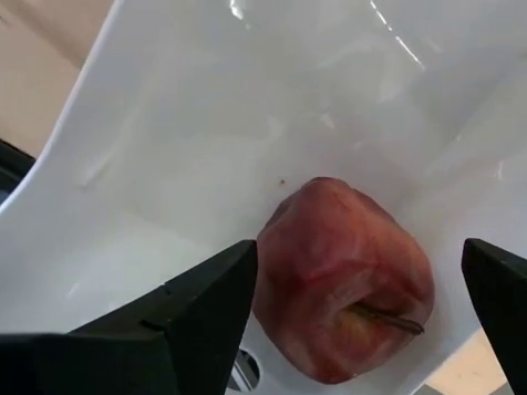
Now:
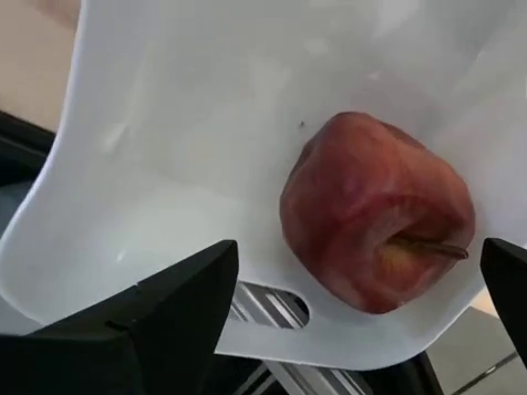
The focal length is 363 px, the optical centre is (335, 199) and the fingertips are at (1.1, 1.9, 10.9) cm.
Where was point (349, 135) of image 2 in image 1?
[322, 200]
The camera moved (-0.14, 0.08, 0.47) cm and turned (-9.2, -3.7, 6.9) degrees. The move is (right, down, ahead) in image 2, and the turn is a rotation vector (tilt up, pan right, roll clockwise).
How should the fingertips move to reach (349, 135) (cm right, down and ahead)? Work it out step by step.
In image 1: (322, 200)
Lens distortion: small
Corrected for the turn = (322, 200) rotated by (9.2, 3.7, -6.9) degrees = (342, 142)
Parallax in x = 342 − 349 = -7 px, too small to triangulate
Estimated depth ≈ 11.9 cm
Right of the camera = (x − centre x) × depth ÷ focal length = (349 − 335) × 11.9 ÷ 363 = 0.5 cm
Down from the camera = (y − centre y) × depth ÷ focal length = (135 − 199) × 11.9 ÷ 363 = -2.1 cm
Offset = (right, down, depth) − fingertips = (0.5, -2.1, 11.9) − (1.1, 1.9, 10.9) = (-0.6, -4.0, 1.0) cm
Between the fingers? no
